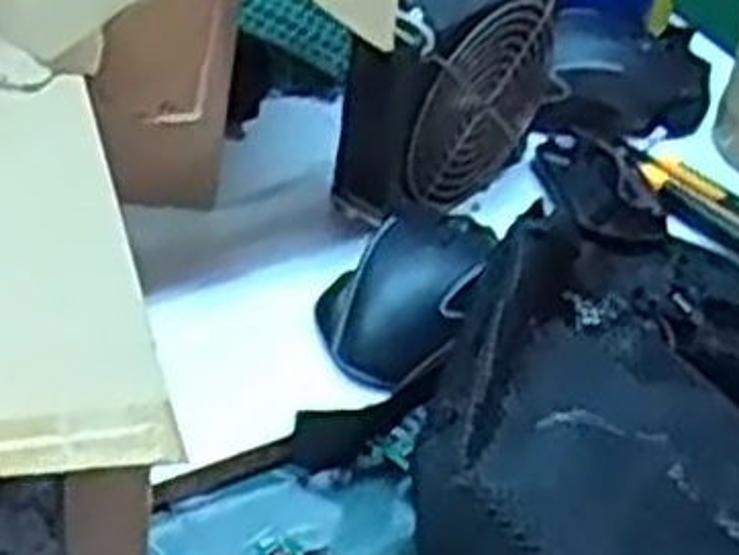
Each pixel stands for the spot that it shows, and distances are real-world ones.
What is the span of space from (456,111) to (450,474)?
0.233 meters

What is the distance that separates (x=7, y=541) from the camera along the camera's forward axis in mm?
540

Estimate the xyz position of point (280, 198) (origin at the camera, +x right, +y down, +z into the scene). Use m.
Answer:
(-0.047, -0.041, 0.763)

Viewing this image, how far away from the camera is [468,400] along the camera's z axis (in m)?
0.557

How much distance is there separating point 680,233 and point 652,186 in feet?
0.101

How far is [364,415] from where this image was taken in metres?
0.627

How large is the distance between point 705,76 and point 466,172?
0.222 meters

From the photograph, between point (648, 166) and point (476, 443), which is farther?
point (648, 166)

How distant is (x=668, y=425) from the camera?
584mm

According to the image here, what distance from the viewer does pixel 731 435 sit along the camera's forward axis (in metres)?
0.591

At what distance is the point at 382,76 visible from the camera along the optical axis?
0.682 meters

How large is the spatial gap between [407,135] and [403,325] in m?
0.101

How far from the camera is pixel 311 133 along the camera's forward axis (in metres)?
0.791

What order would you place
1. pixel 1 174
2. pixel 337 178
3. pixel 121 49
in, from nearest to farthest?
1. pixel 1 174
2. pixel 121 49
3. pixel 337 178

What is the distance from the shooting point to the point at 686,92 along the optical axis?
0.870 meters

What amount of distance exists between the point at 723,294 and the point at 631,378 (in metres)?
0.137

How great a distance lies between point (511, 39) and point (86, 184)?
0.887ft

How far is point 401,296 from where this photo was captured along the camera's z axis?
0.658 meters

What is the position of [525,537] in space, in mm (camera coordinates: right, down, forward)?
(57, 95, 530)

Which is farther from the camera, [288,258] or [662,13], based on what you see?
[662,13]

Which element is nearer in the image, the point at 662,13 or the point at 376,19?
the point at 376,19

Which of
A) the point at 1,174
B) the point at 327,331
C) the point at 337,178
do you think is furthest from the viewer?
the point at 337,178

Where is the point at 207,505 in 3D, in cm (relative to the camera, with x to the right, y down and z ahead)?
(-6.8, 9.5, 60.0)
